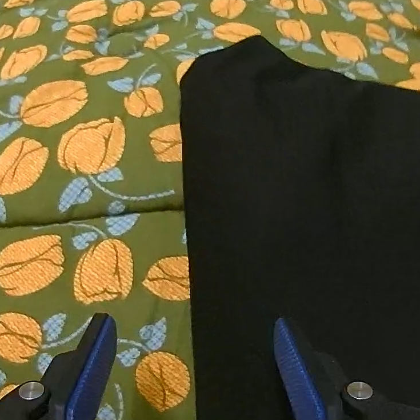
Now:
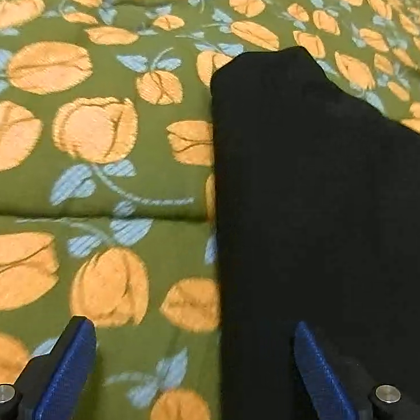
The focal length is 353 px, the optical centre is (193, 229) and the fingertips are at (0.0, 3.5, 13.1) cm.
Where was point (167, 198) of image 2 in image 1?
[151, 193]
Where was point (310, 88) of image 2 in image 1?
[266, 73]
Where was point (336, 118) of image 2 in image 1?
[294, 95]
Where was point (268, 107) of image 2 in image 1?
[228, 97]
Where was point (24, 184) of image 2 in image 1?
[37, 200]
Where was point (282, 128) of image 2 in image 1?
[239, 114]
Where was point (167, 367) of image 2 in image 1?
[148, 332]
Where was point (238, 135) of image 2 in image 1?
[201, 128]
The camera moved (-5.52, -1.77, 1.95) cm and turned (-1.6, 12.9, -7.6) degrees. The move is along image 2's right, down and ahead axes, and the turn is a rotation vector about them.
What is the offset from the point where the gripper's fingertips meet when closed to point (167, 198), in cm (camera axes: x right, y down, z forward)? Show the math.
In image 1: (151, 193)
Lens distortion: small
Corrected for the turn = (151, 193) rotated by (1.6, -12.9, 7.6) degrees = (73, 170)
Shift in x = 73 - 167 = -94 px
Pixels from centre = 73 - 193 = -120 px
Depth = (focal length * move right - pixels from centre * move ahead) / shift = (353 * (-5.52) - (-120) * 1.95) / (-94) = (-1948.56 - (-234)) / (-94) = -1714.56 / (-94) = 18.2 cm
Right of the camera = (x - centre x) * depth / focal length = (167 - 193) * 18.2 / 353 = -1.3 cm
Down from the camera = (y - centre y) * depth / focal length = (198 - 229) * 18.2 / 353 = -1.6 cm
From the fingertips = (right, down, depth) - fingertips = (-1.3, -1.6, 18.2) - (0.0, 3.5, 13.1) = (-1.3, -5.1, 5.1) cm
Would the fingertips close on that exact spot? no
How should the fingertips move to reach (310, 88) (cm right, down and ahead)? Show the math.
In image 1: (266, 73)
Lens distortion: noticeable, but triangulation still works here
Corrected for the turn = (266, 73) rotated by (1.6, -12.9, 7.6) degrees = (206, 71)
Shift in x = 206 - 310 = -104 px
Pixels from centre = 206 - 193 = 13 px
Depth = (focal length * move right - pixels from centre * move ahead) / shift = (353 * (-5.52) - 13 * 1.95) / (-104) = (-1948.56 - 25.35) / (-104) = -1973.91 / (-104) = 19.0 cm
Right of the camera ≈ 7.0 cm
Down from the camera ≈ -8.4 cm
From the fingertips = (right, down, depth) - fingertips = (7.0, -8.4, 19.0) - (0.0, 3.5, 13.1) = (7.0, -11.9, 5.9) cm
Would the fingertips close on that exact spot? no
